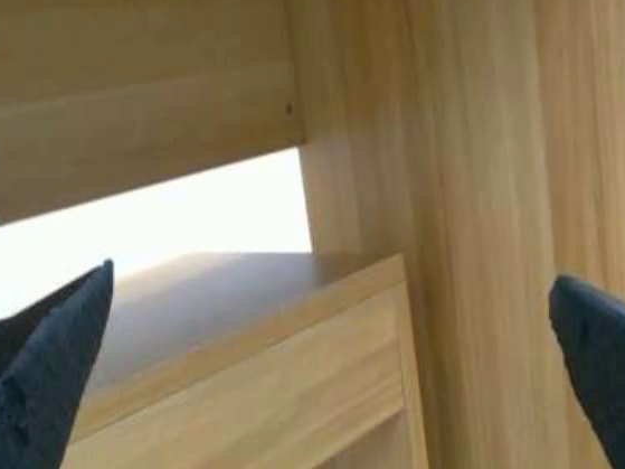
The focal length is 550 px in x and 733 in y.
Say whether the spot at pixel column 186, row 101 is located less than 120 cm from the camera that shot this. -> yes
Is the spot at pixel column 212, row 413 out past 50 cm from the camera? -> no
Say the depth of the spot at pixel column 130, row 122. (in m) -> about 0.505 m
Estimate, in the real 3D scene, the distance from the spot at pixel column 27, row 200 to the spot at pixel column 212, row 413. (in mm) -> about 238 mm
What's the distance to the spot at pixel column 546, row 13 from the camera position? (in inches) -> about 15.2 in
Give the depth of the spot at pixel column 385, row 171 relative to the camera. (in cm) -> about 52.7 cm
